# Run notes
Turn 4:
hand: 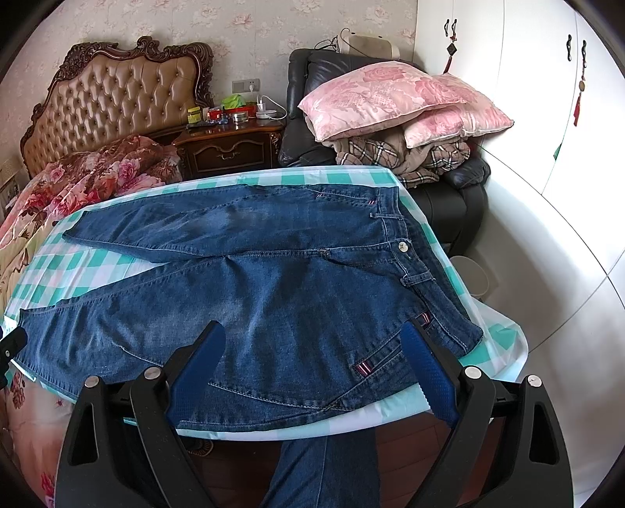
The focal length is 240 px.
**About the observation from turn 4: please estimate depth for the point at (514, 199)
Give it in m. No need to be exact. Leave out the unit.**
0.69

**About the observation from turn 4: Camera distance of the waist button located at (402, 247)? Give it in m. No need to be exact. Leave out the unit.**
0.36

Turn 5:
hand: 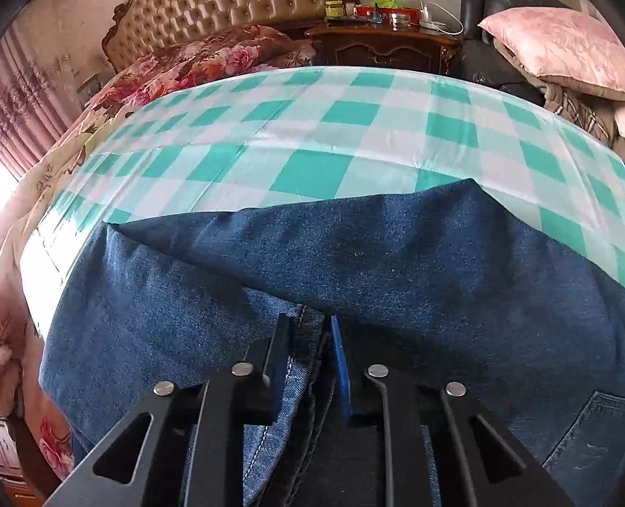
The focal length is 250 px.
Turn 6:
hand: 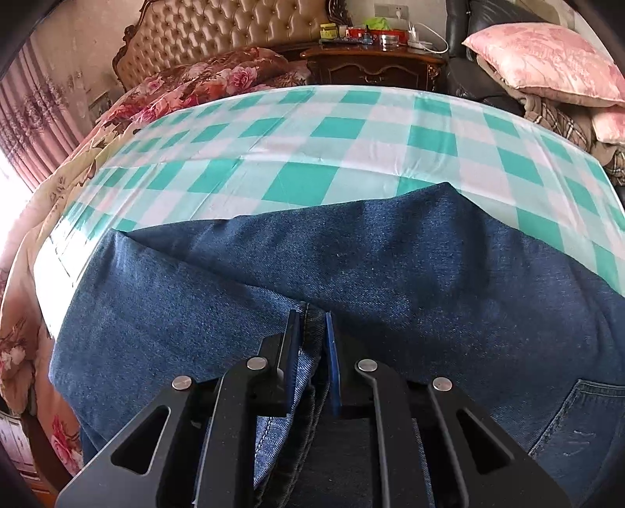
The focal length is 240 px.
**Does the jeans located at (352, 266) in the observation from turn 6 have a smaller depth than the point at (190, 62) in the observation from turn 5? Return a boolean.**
True

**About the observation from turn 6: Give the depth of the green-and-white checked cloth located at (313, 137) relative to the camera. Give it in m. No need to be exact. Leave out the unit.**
0.26

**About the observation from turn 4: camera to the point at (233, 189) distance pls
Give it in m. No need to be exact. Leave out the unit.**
0.52

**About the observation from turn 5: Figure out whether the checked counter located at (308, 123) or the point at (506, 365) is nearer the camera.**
point at (506, 365)

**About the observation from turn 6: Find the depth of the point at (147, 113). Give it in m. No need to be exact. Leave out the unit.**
0.60

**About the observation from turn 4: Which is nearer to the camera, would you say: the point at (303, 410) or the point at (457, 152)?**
point at (303, 410)

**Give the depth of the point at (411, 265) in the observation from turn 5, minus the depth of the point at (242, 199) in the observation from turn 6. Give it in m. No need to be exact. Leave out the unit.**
-0.09

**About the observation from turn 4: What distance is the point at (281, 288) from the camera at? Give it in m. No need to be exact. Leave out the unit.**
0.31

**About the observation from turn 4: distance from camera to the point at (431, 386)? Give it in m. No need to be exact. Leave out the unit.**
0.07

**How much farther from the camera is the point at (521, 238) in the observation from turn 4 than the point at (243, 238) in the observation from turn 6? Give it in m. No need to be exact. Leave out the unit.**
0.52

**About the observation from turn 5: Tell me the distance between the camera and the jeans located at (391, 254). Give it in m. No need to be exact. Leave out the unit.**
0.13

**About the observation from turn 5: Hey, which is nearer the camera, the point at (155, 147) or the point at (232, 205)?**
point at (232, 205)

